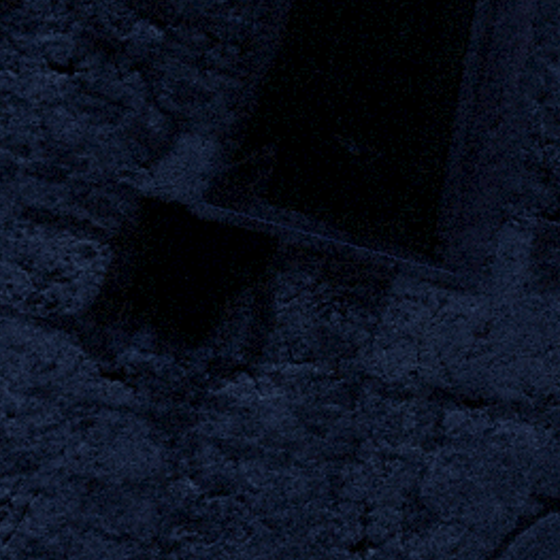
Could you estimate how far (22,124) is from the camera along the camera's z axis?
2117 mm

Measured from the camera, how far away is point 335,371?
2413 mm

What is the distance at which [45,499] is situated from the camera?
231 centimetres

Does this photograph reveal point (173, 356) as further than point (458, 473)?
No

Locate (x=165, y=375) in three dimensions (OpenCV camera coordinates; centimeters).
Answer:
(-36, 28, 231)

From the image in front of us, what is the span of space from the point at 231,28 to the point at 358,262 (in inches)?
35.7

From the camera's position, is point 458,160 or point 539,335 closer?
point 539,335

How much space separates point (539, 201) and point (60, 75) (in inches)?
67.8

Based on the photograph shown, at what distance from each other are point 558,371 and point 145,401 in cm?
147

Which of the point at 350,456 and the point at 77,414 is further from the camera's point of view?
the point at 350,456

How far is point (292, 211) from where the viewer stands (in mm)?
2644

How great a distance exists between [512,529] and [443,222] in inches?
44.5

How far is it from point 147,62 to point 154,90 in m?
0.09

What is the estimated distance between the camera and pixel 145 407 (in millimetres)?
2320

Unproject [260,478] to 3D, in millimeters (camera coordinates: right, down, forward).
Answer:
(-56, 625, 2421)

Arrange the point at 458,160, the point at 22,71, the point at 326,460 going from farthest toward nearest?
1. the point at 458,160
2. the point at 326,460
3. the point at 22,71

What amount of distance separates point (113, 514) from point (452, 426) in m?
1.16

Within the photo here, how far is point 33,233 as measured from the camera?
2176 millimetres

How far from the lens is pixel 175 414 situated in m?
2.34

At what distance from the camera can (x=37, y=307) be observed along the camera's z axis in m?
2.21

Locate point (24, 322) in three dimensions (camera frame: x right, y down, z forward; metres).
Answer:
(-0.79, 0.11, 2.22)

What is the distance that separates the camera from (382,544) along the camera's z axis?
8.30ft

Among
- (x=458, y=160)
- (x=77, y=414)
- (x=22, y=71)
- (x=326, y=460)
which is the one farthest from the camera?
(x=458, y=160)
